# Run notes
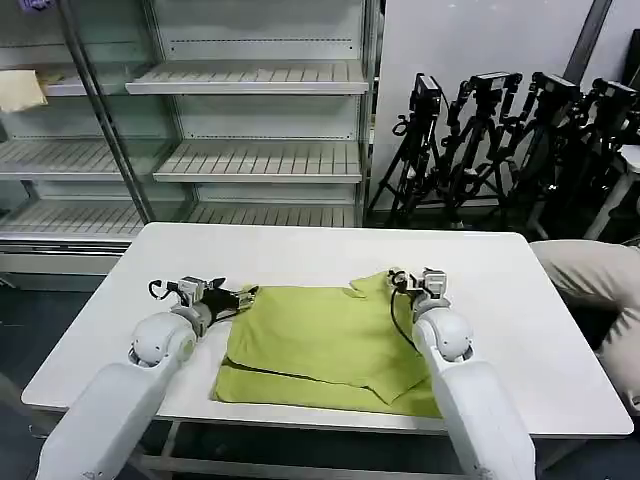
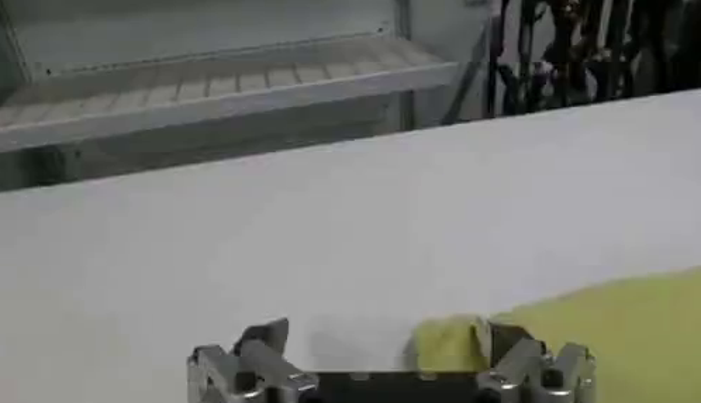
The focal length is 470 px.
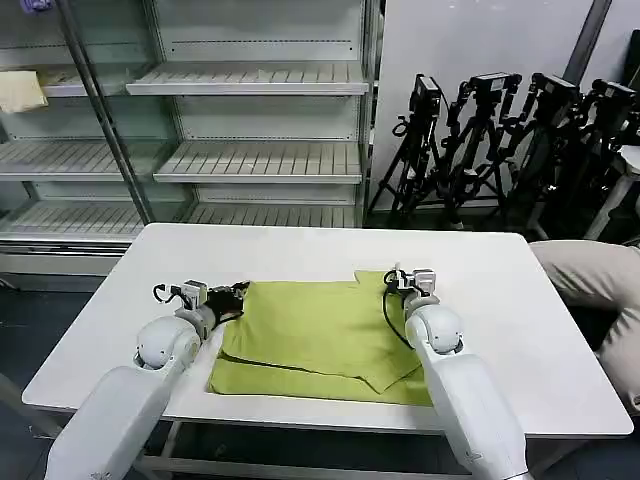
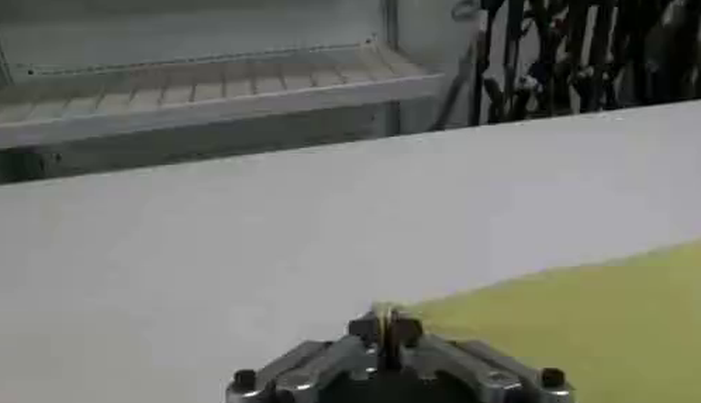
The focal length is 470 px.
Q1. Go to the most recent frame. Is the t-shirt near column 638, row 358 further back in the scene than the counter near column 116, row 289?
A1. no

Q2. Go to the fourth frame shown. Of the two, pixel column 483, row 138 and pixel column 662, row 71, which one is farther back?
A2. Pixel column 662, row 71 is more distant.

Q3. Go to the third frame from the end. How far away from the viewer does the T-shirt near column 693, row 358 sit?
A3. It's roughly 8.0 inches from the lens.

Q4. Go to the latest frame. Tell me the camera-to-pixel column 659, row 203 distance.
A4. 12.6 inches, roughly.

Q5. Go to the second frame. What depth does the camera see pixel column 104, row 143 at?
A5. Somewhere near 45.1 inches.

